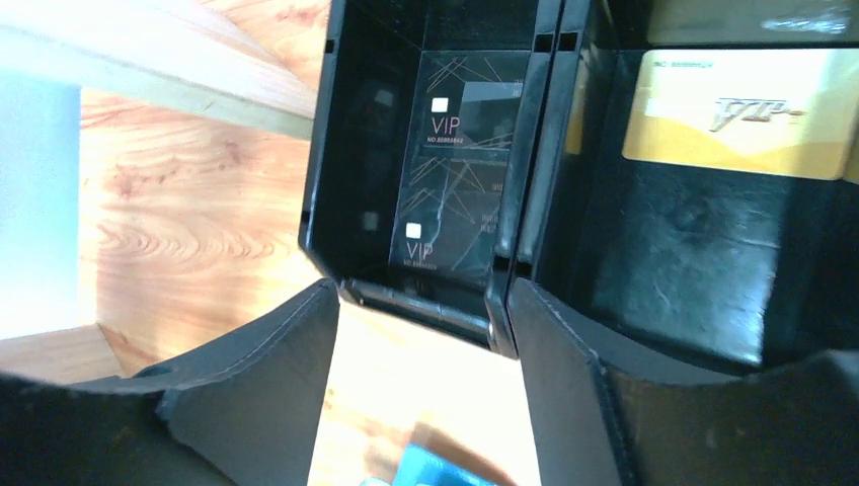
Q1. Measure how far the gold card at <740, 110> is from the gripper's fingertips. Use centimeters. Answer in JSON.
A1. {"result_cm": 18.1}

